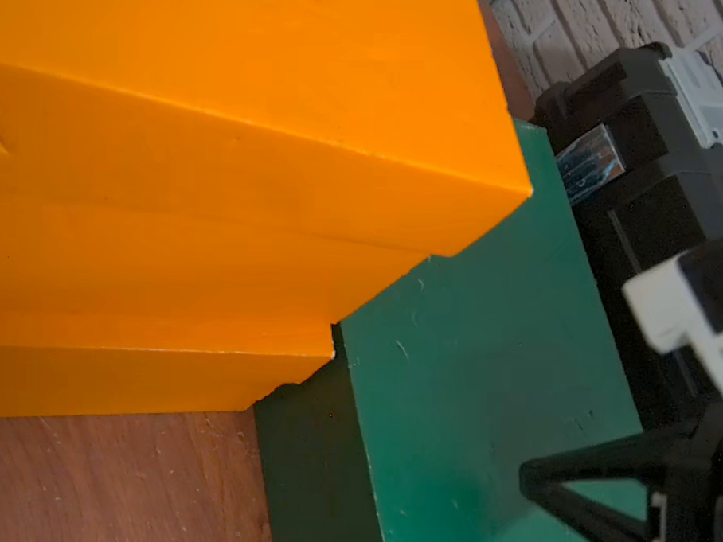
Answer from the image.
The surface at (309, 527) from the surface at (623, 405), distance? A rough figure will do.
about 241 mm
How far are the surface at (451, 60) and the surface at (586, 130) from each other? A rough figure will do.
about 370 mm
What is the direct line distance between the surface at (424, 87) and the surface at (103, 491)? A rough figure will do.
about 256 mm
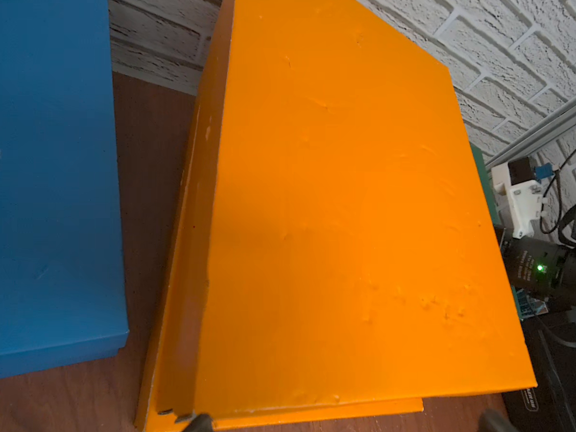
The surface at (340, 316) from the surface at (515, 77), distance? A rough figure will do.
about 623 mm
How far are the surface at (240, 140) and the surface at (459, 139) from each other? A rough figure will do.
about 231 mm
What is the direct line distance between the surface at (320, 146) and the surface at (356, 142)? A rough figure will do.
about 33 mm
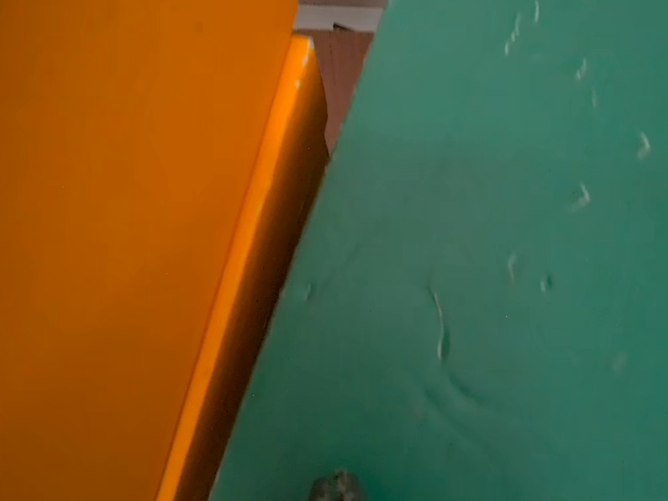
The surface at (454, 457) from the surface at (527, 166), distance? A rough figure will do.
about 72 mm
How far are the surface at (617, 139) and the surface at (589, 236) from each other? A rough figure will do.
about 27 mm
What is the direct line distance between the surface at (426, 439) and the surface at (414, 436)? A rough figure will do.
about 3 mm
